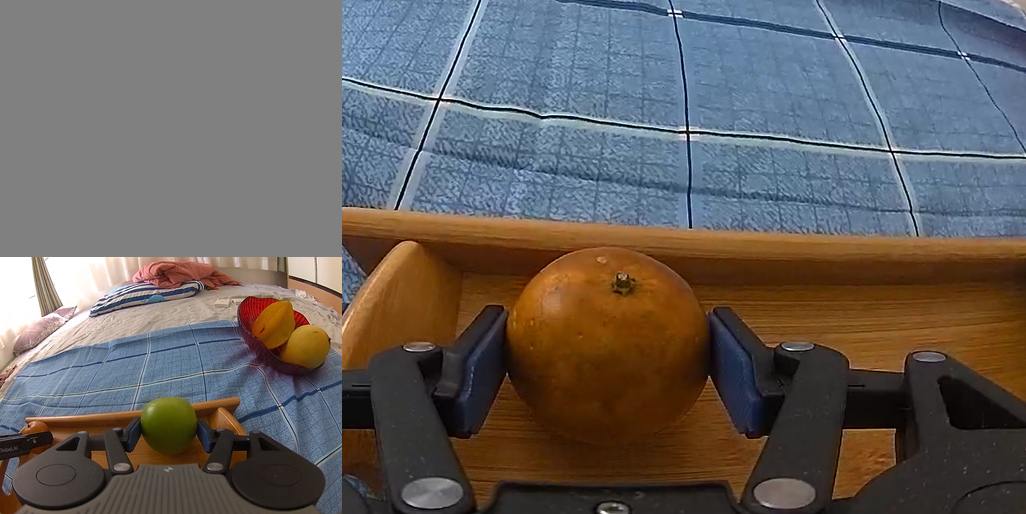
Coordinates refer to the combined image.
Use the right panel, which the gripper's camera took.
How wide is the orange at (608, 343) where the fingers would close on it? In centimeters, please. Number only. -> 4.6
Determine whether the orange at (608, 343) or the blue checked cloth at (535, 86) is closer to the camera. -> orange
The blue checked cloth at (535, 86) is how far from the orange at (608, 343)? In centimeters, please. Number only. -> 16.7
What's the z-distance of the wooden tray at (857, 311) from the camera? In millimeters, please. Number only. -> 205
